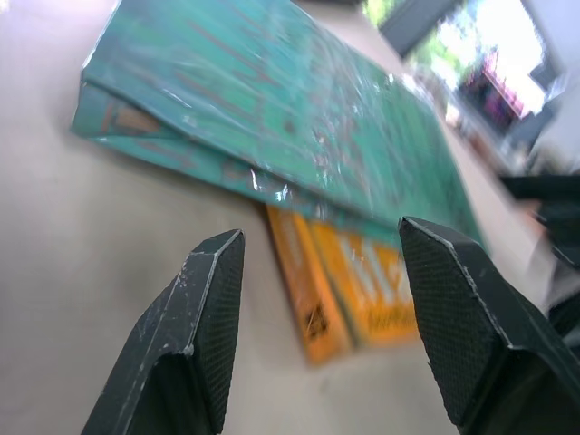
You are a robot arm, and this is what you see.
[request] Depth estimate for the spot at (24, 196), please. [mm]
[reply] 118 mm.
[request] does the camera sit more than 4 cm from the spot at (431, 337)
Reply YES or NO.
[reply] YES.
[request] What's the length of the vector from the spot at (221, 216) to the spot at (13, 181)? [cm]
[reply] 7.4 cm.
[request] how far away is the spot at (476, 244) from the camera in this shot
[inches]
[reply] 2.9 in.
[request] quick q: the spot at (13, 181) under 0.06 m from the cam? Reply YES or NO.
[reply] NO.
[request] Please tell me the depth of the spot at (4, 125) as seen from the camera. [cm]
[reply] 12.4 cm.
